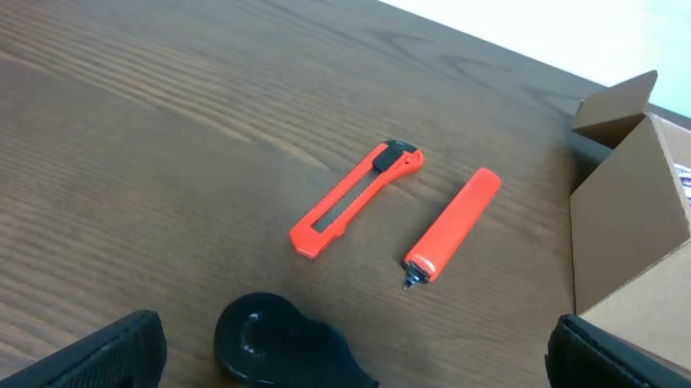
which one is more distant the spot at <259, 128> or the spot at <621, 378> The spot at <259, 128>.
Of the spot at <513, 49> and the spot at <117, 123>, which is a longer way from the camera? The spot at <513, 49>.
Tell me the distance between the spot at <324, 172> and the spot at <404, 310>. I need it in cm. 11.9 cm.
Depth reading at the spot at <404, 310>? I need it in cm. 25.7 cm.
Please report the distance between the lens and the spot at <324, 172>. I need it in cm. 31.7 cm.
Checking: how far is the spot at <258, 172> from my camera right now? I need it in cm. 30.1 cm.
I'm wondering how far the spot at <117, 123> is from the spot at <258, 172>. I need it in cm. 10.5 cm.
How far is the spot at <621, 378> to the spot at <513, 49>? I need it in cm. 58.6 cm.
